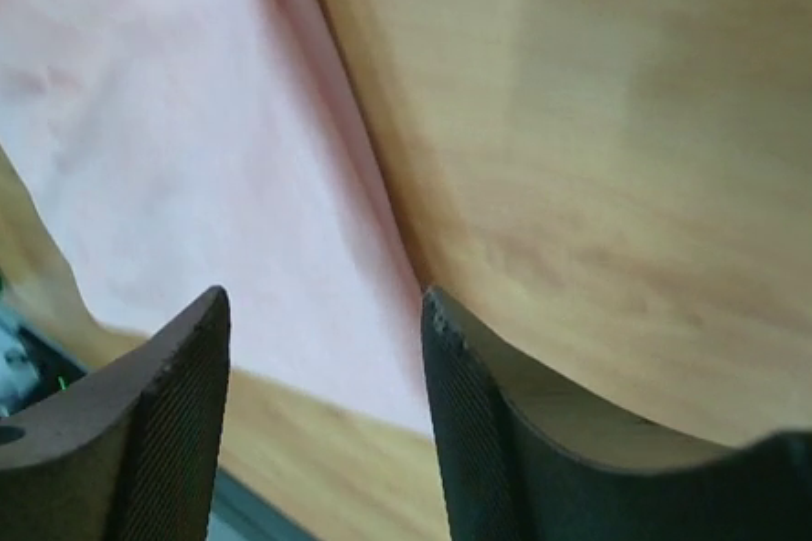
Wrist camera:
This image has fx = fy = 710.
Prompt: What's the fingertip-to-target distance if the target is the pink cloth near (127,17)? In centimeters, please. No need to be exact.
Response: 11 centimeters

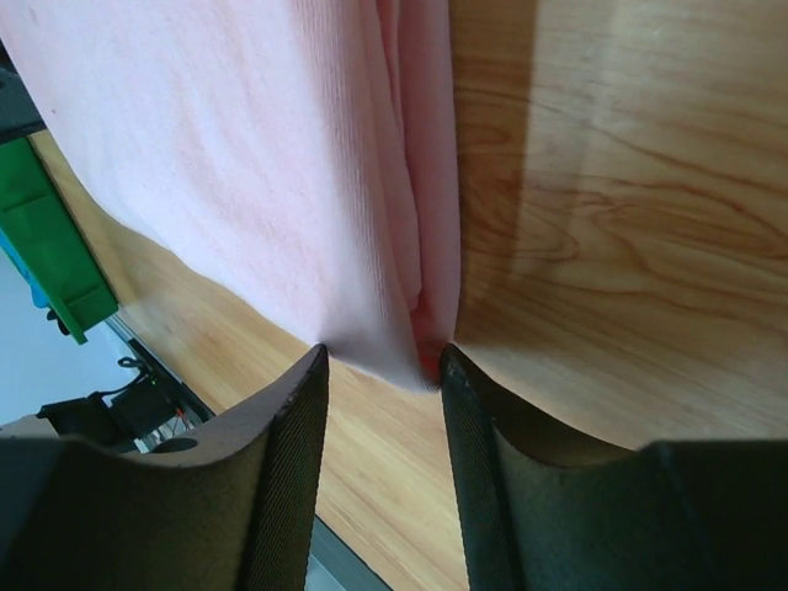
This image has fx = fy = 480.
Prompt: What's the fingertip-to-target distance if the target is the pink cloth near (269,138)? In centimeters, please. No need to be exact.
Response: 7 centimeters

